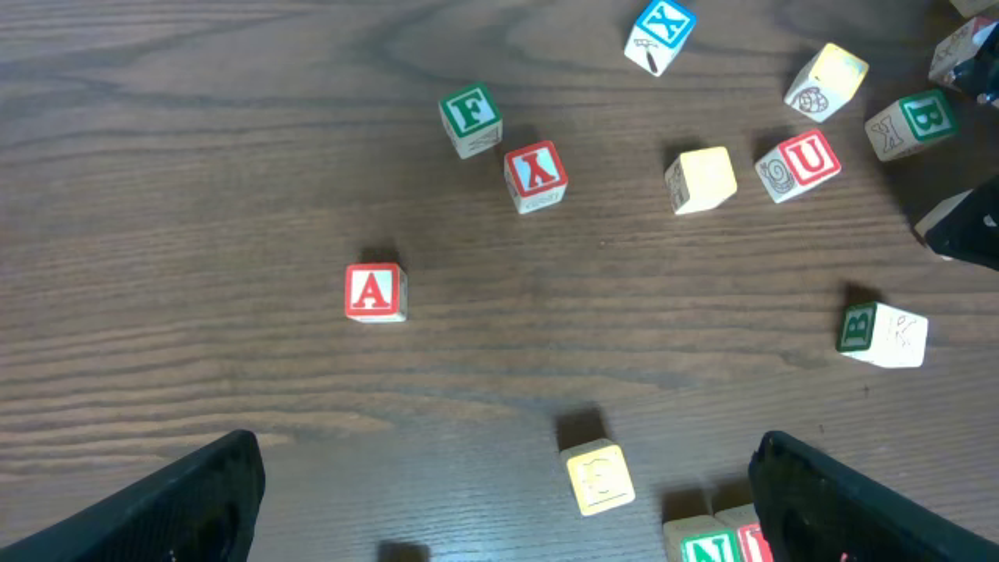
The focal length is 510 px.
- If something were placed exactly halfway between the yellow-faced cube at [595, 459] and the red-lettered cube at [376, 289], would it appear to the right of the yellow-faced cube at [595, 459]? Return JSON.
- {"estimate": "no"}
- Is the x-value of the red-lettered cube at [376, 289] larger than that of the yellow-faced cube at [595, 459] in the image? Return JSON.
- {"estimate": "no"}
